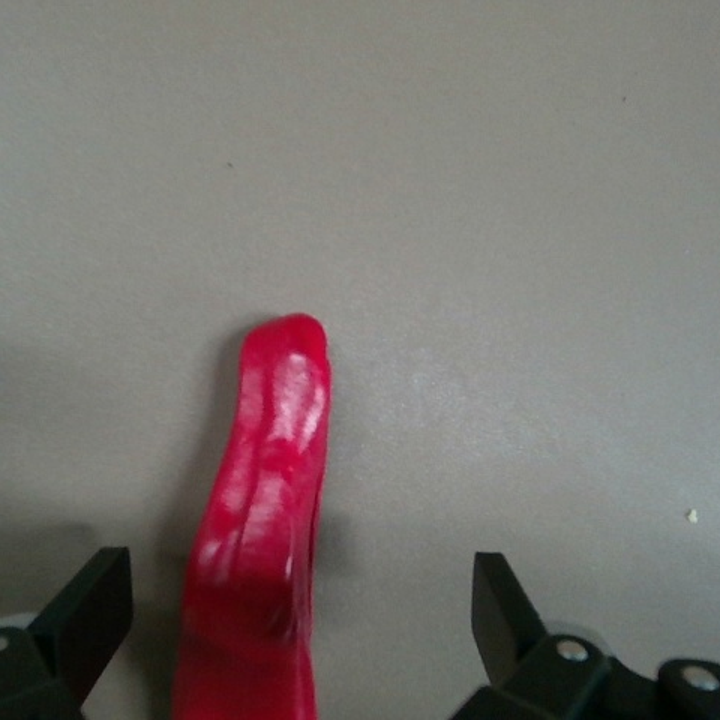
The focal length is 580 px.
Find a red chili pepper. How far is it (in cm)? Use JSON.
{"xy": [246, 606], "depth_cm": 14.9}
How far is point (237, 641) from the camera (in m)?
0.149
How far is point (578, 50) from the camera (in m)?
0.219
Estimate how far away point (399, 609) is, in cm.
19.5
